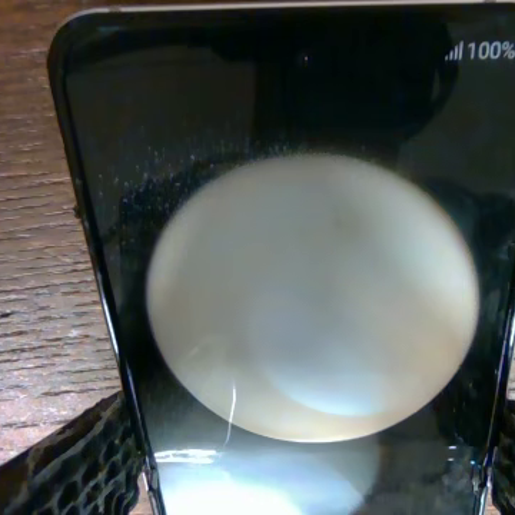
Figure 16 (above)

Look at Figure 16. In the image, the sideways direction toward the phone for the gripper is right.
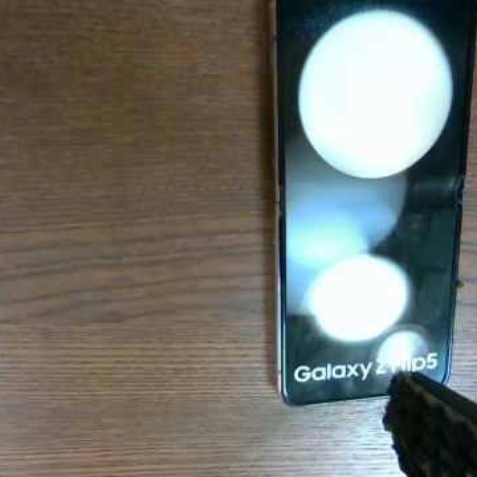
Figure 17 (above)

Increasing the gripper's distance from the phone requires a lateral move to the left.
